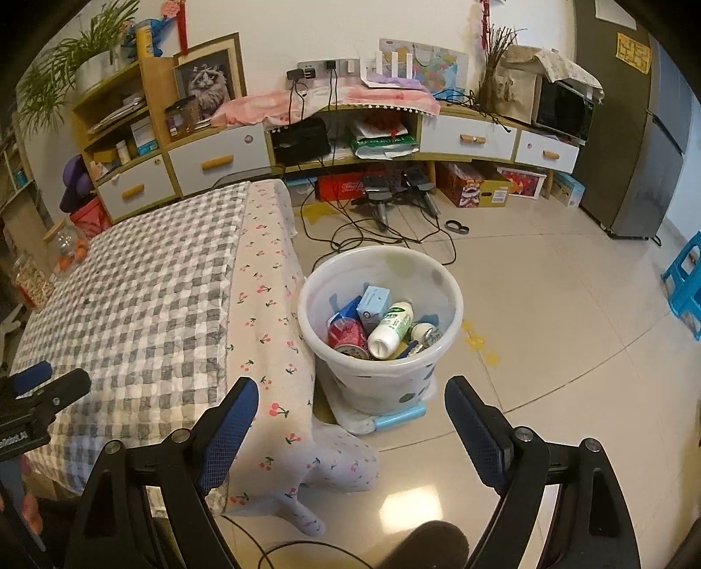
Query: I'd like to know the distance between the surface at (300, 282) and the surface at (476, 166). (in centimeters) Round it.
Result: 108 centimetres
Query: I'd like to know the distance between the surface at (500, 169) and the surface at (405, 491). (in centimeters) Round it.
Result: 130 centimetres
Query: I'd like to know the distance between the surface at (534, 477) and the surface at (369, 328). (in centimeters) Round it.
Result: 34 centimetres
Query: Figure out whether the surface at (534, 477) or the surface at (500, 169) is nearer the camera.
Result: the surface at (534, 477)
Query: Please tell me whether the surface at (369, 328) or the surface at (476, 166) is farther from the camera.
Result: the surface at (476, 166)
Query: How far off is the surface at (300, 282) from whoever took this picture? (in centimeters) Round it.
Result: 38 centimetres
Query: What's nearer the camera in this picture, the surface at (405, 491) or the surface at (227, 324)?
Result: the surface at (227, 324)
